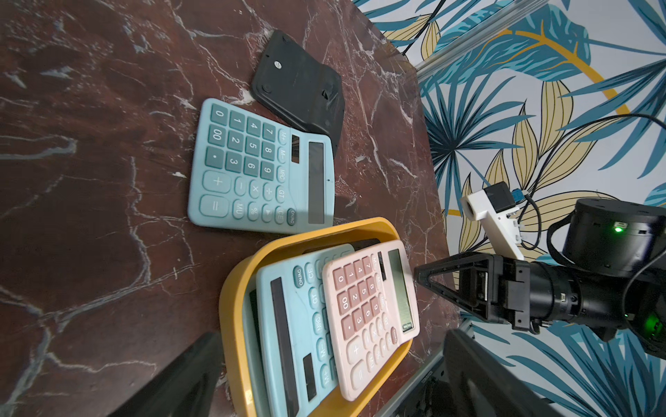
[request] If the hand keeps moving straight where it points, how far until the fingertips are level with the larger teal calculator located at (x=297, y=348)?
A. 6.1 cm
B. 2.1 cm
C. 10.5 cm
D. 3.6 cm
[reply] A.
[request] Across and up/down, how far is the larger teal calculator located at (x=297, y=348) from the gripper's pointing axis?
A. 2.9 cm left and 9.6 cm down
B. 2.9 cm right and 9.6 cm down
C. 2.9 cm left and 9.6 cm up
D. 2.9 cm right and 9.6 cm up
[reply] A.
